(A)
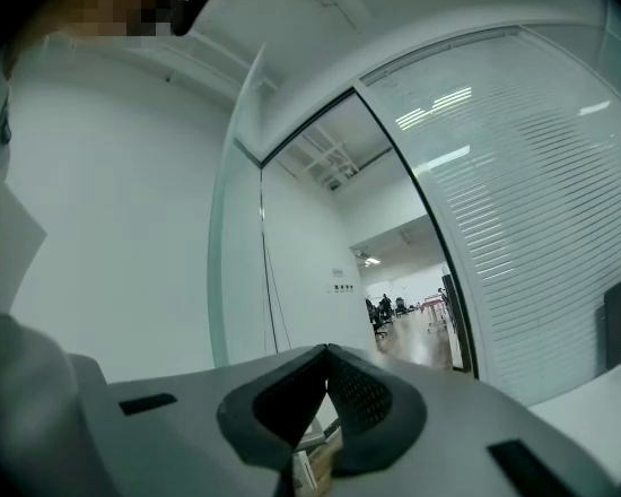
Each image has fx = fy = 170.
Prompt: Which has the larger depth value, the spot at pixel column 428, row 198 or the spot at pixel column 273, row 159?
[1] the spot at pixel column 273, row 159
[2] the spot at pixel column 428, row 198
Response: 1

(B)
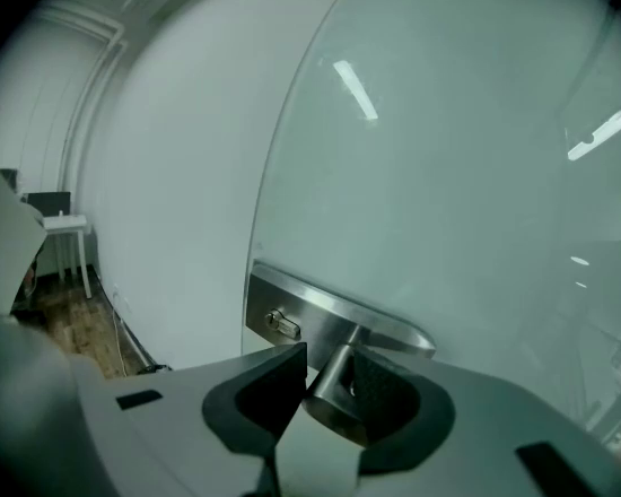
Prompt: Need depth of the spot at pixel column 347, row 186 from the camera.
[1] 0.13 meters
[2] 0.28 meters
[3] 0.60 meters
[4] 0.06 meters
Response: 2

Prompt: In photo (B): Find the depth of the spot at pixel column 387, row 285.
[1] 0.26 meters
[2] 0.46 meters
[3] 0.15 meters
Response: 1

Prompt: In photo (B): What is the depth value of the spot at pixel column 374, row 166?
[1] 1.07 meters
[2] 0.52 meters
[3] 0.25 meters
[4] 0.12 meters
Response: 3

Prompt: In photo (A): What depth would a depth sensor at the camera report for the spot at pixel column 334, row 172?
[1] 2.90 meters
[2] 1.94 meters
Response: 1

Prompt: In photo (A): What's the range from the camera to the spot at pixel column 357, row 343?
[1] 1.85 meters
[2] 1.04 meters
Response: 1

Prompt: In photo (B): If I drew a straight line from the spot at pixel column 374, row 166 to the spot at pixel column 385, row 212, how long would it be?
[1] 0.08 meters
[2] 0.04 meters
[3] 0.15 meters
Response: 1

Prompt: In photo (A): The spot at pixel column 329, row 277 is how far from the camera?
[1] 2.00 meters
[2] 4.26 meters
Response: 1

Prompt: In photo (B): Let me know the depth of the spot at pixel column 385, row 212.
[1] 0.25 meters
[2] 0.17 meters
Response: 1

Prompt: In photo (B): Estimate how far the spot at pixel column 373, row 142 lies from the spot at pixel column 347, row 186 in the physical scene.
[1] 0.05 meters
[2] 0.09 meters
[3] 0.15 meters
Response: 2

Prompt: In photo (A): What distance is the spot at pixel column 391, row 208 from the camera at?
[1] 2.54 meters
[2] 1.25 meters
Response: 1

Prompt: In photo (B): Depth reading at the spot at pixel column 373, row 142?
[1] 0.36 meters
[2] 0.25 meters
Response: 2

